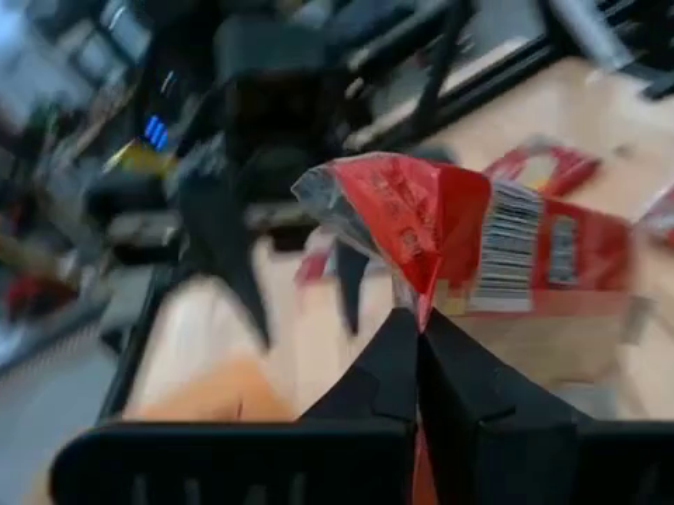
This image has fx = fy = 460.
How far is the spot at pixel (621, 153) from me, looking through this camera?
That's 42.0cm.

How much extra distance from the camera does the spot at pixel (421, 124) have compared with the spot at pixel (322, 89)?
Around 43.8cm deeper.

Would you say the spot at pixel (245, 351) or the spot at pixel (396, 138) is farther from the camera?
That's the spot at pixel (396, 138).

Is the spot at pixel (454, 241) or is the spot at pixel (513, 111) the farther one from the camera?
The spot at pixel (513, 111) is more distant.

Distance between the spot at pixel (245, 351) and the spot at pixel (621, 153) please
It comes to 45.0cm.

